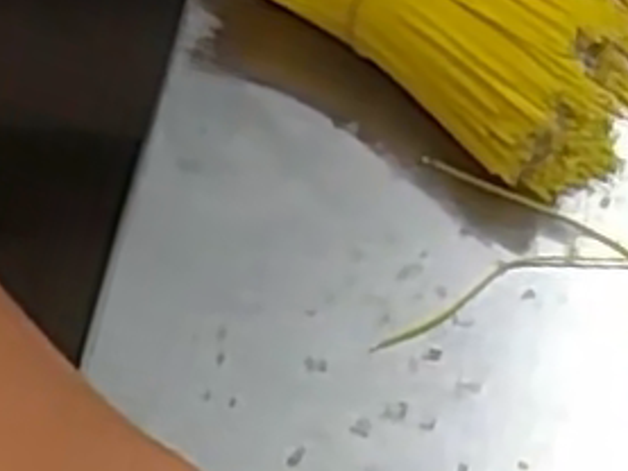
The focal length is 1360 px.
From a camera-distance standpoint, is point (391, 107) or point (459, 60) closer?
point (459, 60)

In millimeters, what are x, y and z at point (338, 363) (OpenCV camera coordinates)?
(6, 30, 317)

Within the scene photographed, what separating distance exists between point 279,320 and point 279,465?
0.036m

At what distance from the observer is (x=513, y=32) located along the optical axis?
1.030 feet

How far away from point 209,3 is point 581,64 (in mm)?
111

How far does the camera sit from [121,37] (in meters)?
1.437

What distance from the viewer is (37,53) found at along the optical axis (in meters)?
1.481

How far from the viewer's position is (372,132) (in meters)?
0.352

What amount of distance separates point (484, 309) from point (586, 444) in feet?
0.135

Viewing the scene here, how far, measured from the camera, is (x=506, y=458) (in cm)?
30.0

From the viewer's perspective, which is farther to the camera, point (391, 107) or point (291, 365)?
point (391, 107)

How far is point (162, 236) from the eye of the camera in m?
0.338

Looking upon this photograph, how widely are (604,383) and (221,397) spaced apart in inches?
3.45

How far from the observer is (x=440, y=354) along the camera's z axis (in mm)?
315

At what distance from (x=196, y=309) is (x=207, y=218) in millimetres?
26

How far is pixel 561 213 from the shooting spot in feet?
1.098

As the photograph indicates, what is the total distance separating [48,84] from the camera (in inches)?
58.31

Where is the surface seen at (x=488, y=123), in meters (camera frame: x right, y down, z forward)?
(0.041, -0.026, 0.317)

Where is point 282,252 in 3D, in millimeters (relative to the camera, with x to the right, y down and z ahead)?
(-7, 4, 333)
